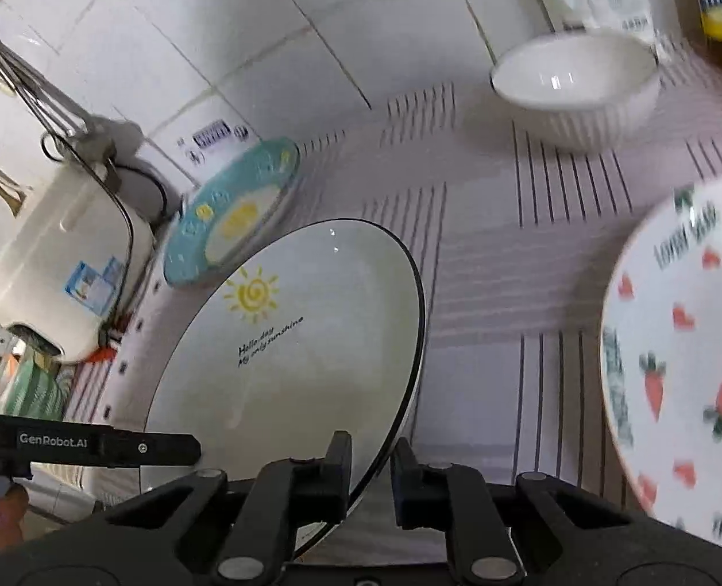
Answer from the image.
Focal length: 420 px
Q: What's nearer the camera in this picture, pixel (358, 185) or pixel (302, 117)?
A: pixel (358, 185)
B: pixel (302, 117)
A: A: pixel (358, 185)
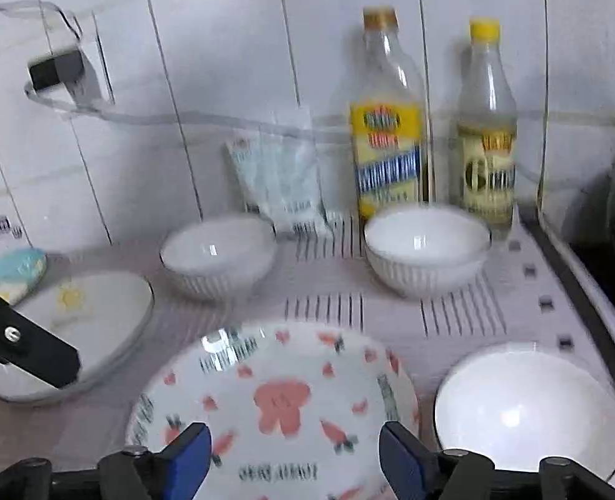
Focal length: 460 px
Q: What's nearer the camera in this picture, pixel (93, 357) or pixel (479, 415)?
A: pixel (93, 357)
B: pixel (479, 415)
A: B: pixel (479, 415)
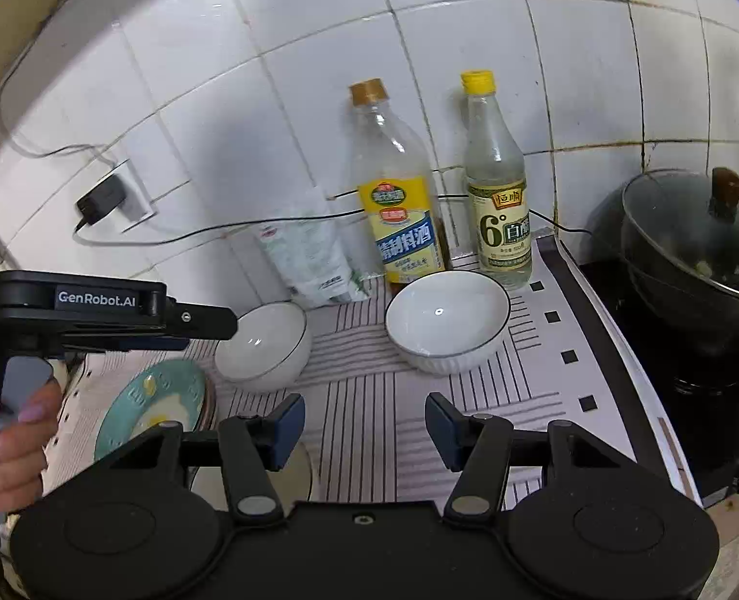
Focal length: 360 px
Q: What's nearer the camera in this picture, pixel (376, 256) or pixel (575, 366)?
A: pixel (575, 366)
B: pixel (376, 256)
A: A: pixel (575, 366)
